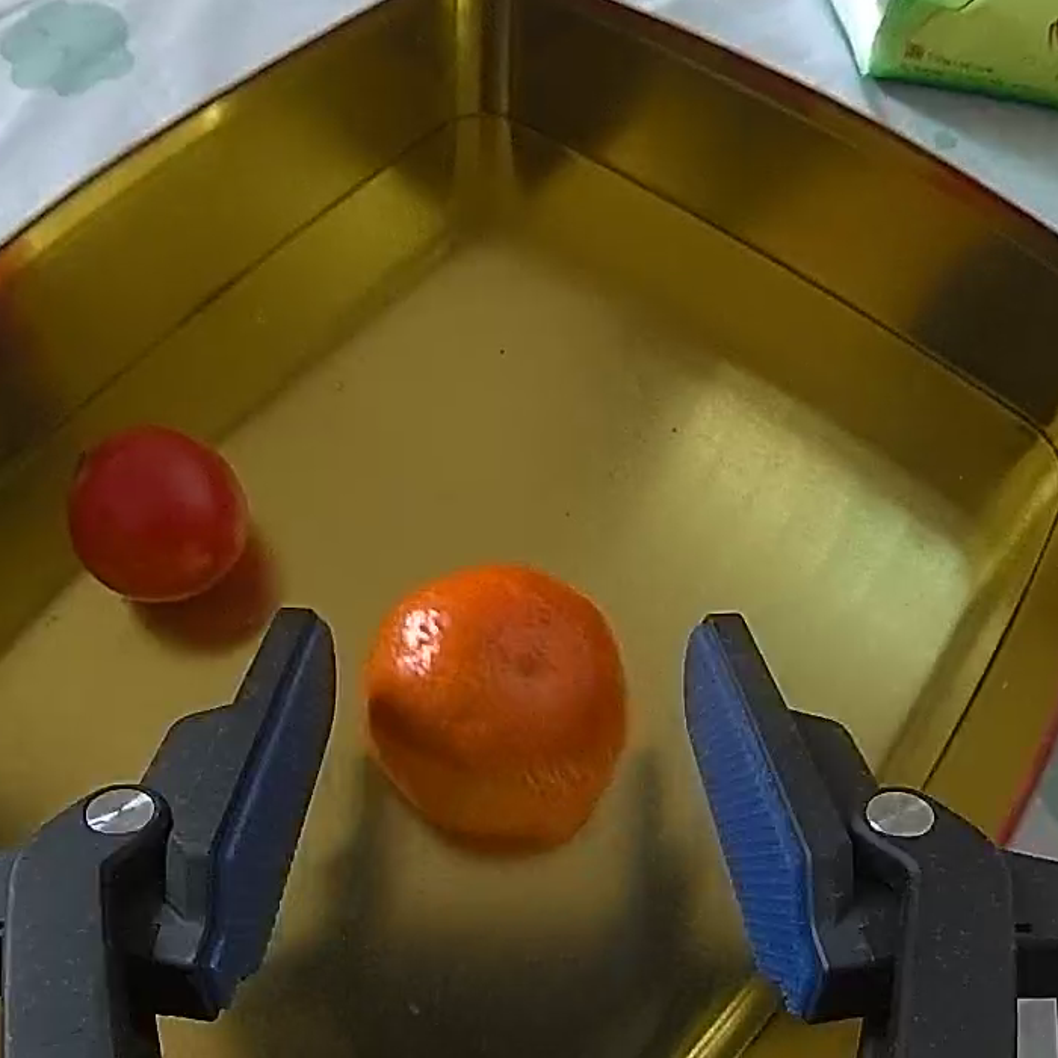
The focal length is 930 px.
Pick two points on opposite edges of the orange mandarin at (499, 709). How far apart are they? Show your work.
True size ≈ 3.9 cm
Edges: (365, 709), (627, 709)
Size in pixels = 627 − 365 = 262 px
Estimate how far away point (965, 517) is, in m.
0.17
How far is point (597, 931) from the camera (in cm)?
13.1
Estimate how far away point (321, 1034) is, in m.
0.12
